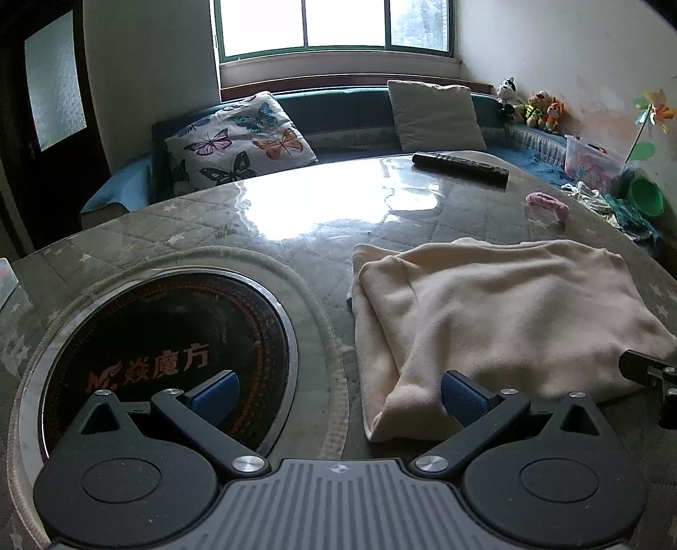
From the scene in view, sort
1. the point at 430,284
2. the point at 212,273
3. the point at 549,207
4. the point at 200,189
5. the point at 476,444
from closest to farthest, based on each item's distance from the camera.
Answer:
1. the point at 476,444
2. the point at 430,284
3. the point at 212,273
4. the point at 549,207
5. the point at 200,189

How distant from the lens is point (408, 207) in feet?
1.175

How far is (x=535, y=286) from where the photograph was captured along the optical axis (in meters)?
0.200

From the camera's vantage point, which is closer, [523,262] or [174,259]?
[523,262]

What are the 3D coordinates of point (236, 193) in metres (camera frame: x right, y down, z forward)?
(-0.150, -0.153, 0.421)

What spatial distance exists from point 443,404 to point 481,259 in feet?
0.456

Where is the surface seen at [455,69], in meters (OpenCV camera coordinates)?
(1.011, -2.005, 2.069)

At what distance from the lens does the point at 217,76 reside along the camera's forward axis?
4.419ft

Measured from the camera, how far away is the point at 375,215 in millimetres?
343

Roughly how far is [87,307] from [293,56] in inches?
91.61

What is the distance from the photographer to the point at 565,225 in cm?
32.8

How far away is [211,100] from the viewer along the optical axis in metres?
1.393

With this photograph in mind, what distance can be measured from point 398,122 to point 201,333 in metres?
1.778

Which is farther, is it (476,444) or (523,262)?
(523,262)

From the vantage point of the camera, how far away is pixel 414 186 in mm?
407

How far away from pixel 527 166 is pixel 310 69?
163.3cm

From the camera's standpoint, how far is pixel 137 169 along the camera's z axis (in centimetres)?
114.7

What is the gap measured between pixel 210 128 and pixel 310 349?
4.726 ft

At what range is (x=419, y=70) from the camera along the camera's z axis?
2.026 metres

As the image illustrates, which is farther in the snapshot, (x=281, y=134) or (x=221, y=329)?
(x=281, y=134)

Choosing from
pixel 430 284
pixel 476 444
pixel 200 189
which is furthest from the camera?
pixel 200 189

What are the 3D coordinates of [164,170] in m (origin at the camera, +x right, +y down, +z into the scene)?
(-0.883, -0.647, 1.311)

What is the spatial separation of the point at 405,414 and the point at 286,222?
10.34 inches
